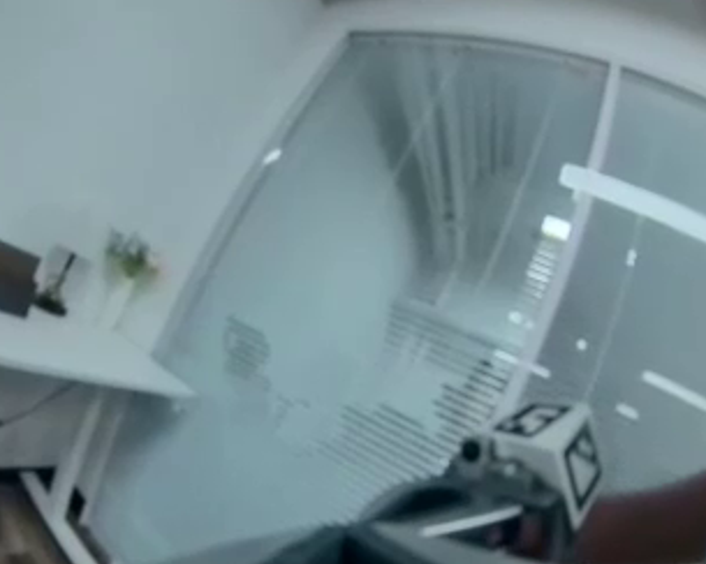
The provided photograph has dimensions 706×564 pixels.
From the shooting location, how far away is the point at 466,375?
82.4 cm

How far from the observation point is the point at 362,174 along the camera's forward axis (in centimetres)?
119.3

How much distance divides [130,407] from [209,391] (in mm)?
395

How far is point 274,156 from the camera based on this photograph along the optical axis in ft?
4.519

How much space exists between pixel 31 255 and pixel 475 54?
163.8 centimetres

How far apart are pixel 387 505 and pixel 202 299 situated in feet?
3.804

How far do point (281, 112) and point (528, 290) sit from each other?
116.9 cm

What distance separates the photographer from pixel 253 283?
1.155 m

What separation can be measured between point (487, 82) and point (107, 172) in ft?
4.508

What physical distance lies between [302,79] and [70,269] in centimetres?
119.3

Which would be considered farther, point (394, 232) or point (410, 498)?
point (394, 232)

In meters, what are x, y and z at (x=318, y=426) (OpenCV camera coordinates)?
(-0.095, 0.392, 0.886)

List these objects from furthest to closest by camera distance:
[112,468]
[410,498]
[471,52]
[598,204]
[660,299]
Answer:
1. [471,52]
2. [112,468]
3. [598,204]
4. [660,299]
5. [410,498]

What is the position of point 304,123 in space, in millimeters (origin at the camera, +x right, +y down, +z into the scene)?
(-193, -653, 1406)

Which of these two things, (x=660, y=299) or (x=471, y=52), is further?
(x=471, y=52)

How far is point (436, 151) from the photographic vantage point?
3.734 feet

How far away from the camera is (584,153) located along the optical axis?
967 mm

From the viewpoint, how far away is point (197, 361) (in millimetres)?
1102

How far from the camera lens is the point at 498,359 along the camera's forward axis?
81.4 cm

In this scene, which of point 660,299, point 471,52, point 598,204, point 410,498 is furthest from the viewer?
point 471,52

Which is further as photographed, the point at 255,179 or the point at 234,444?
the point at 255,179

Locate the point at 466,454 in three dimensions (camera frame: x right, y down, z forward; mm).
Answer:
(89, 129, 238)

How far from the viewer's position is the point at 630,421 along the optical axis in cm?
65.3
